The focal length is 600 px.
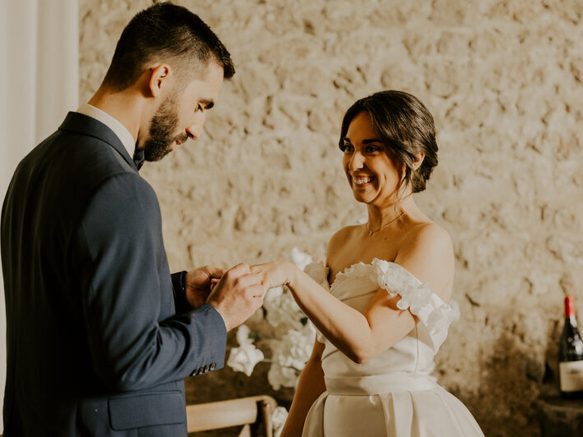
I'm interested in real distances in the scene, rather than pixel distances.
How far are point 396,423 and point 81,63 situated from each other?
2.21 metres

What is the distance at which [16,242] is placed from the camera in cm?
128

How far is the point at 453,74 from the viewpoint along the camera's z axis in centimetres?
295

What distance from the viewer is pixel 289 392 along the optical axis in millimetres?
2723

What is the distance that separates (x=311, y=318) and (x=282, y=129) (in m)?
1.52

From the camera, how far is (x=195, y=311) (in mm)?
1252

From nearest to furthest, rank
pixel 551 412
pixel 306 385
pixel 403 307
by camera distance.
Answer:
pixel 403 307, pixel 306 385, pixel 551 412

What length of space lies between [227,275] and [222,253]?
1.51m

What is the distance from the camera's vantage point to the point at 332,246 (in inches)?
81.3

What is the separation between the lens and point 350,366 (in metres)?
1.72

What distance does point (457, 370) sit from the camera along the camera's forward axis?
2.84 m

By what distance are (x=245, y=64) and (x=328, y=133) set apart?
518 millimetres

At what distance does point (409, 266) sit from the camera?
1654mm

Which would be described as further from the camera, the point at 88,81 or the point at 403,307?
the point at 88,81

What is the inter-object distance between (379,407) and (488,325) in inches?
55.4

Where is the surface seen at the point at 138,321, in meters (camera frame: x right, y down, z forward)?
(-0.28, 0.19, 1.09)

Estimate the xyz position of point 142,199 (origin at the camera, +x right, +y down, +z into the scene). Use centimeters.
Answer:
(-28, -4, 112)

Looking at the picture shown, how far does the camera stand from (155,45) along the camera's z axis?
52.4 inches

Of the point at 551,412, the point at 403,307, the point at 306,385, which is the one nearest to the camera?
the point at 403,307

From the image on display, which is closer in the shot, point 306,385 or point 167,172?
point 306,385

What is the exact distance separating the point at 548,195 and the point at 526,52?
0.72 m

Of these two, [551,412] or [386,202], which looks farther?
[551,412]

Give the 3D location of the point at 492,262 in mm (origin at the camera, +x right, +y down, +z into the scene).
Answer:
(962, 212, 2896)
